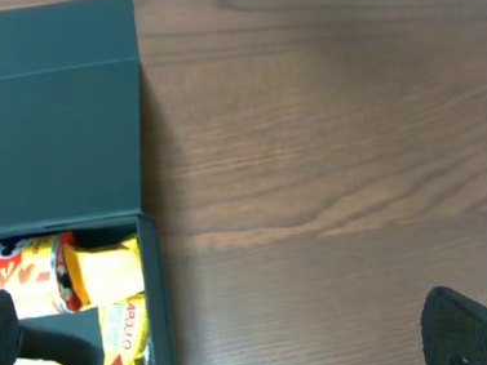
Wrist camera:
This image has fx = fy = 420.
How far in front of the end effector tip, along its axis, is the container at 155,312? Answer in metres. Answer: 0.190 m.
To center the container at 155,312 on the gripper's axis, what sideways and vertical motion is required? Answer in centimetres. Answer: You'd move 4.8 cm left and 17.9 cm down.
